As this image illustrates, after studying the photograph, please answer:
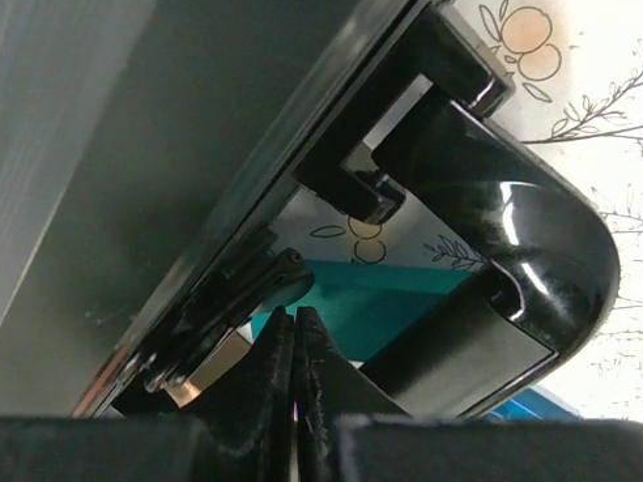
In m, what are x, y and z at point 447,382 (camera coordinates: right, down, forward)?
(0.027, 0.030, 0.122)

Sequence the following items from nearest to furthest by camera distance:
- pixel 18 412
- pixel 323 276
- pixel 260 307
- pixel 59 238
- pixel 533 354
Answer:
pixel 59 238
pixel 18 412
pixel 533 354
pixel 260 307
pixel 323 276

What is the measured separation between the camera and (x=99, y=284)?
6.6 cm

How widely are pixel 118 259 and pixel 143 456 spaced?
3.6 centimetres

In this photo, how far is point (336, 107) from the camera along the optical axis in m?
0.092

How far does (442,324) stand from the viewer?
0.394 feet

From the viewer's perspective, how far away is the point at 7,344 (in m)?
0.071

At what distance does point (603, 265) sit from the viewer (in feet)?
0.346

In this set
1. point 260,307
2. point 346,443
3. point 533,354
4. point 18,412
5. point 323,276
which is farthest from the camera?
point 323,276

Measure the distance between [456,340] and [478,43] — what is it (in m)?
0.059

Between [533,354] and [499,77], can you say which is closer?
[499,77]

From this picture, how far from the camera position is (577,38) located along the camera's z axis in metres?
0.122

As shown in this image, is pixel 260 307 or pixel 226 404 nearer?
pixel 226 404

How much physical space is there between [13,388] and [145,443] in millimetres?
56

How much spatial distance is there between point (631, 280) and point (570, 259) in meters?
0.045

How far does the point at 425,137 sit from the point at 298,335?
51 mm

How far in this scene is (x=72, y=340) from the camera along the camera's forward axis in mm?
72

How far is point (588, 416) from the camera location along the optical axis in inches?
6.18

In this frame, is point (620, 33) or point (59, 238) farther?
point (620, 33)

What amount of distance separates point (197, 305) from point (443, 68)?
0.069 metres

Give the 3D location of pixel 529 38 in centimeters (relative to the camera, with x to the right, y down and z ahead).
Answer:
(4.5, -4.4, 12.5)

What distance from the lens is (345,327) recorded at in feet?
0.492

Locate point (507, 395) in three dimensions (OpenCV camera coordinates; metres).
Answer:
(0.040, 0.033, 0.121)
